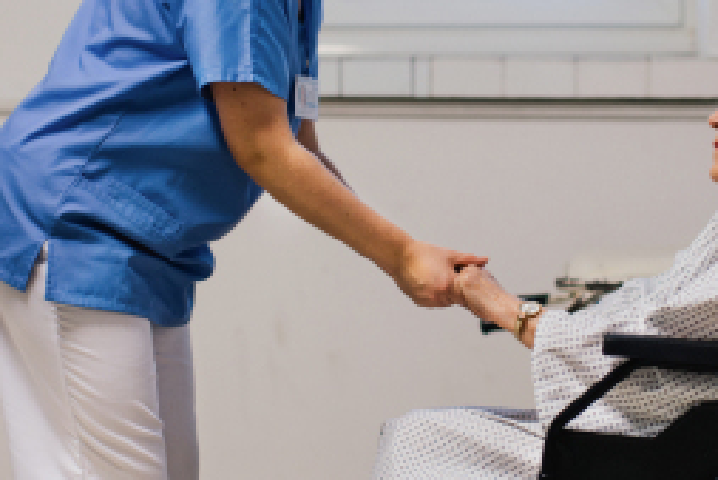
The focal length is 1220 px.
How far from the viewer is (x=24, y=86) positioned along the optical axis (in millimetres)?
2610

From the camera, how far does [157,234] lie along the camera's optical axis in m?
1.57

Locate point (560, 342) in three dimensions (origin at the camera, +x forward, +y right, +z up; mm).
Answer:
(1510, 250, -126)

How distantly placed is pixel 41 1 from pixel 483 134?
0.97 m

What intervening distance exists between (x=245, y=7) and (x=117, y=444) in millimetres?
571

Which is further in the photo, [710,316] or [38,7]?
[38,7]

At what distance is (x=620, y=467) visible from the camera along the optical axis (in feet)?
4.73

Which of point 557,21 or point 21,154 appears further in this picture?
point 557,21

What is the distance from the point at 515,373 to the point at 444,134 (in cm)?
52

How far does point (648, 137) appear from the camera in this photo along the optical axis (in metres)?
2.51

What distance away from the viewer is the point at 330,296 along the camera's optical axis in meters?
2.62

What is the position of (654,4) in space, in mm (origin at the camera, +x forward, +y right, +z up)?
(2660, 659, 526)

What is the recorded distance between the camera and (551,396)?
1503 millimetres

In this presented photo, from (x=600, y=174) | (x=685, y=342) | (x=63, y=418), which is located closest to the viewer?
(x=685, y=342)

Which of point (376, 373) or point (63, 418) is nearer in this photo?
point (63, 418)

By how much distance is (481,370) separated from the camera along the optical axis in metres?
2.60

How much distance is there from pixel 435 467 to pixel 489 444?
0.07 meters

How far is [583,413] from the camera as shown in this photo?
1.51m

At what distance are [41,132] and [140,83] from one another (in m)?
0.15

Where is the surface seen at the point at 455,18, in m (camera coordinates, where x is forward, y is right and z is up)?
(2.72, 0.22, 0.50)

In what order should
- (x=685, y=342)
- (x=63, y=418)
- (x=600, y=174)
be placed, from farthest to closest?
(x=600, y=174)
(x=63, y=418)
(x=685, y=342)

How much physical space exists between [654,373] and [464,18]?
1413mm

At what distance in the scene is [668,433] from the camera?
4.65 feet
